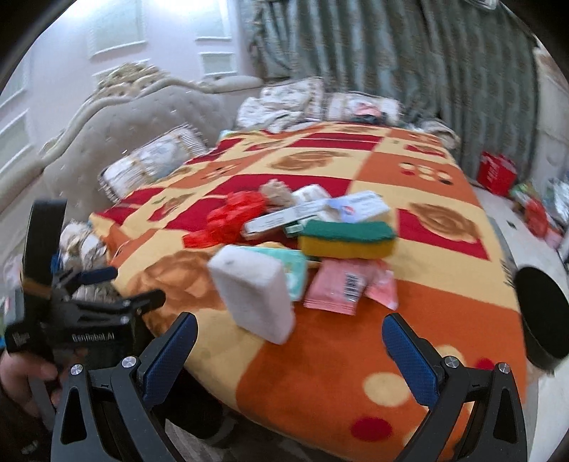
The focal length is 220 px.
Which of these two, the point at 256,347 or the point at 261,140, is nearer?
the point at 256,347

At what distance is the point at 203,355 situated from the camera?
19.3cm

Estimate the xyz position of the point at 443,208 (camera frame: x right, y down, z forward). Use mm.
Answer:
(297, -83, 328)

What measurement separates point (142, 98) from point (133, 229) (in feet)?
3.445

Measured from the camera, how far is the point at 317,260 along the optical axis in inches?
9.36

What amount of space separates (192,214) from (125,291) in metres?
0.211

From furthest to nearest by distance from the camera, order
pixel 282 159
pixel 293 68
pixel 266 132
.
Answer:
1. pixel 293 68
2. pixel 266 132
3. pixel 282 159

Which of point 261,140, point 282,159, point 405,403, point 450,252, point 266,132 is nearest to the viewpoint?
point 405,403

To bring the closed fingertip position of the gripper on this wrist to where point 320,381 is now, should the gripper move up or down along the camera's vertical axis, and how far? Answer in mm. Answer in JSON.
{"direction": "down", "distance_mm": 72}

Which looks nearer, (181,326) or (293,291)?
(181,326)

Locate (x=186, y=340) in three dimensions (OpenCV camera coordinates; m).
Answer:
(-0.051, 0.045, 0.099)

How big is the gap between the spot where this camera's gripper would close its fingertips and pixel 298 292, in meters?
0.086

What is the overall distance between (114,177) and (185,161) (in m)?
0.388

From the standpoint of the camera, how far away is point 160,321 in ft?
0.749

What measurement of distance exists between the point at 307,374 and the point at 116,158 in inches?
50.31

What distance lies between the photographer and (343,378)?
160 mm

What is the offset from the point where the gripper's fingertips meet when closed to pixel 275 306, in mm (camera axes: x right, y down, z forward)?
(-9, 2, 26)

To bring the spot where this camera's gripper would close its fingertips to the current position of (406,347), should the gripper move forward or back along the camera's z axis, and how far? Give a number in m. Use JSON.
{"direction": "back", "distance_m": 0.047}

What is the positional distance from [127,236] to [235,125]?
1413mm

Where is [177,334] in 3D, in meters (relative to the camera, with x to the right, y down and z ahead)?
(-0.051, 0.039, 0.090)

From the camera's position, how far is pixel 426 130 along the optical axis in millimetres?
1060

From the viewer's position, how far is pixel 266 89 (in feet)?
5.965

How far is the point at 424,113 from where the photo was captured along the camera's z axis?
1.300 metres

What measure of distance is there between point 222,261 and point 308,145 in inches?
26.29

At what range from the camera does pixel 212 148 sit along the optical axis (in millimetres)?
1182

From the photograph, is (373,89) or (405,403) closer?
(405,403)

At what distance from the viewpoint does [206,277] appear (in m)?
0.273
